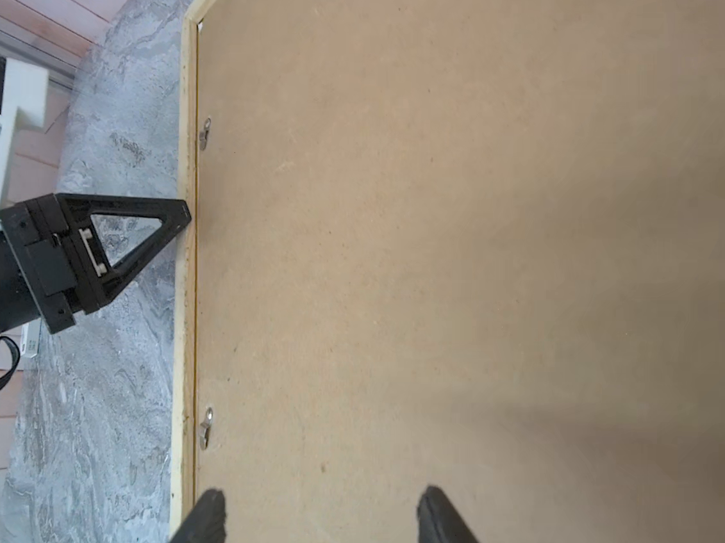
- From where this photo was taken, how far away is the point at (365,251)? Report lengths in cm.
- 20.0 centimetres
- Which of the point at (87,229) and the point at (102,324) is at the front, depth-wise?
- the point at (87,229)
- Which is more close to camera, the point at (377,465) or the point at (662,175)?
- the point at (662,175)
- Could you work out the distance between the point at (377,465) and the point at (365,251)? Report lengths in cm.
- 8.6 centimetres
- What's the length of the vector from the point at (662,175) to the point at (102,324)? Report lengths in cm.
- 44.7 centimetres
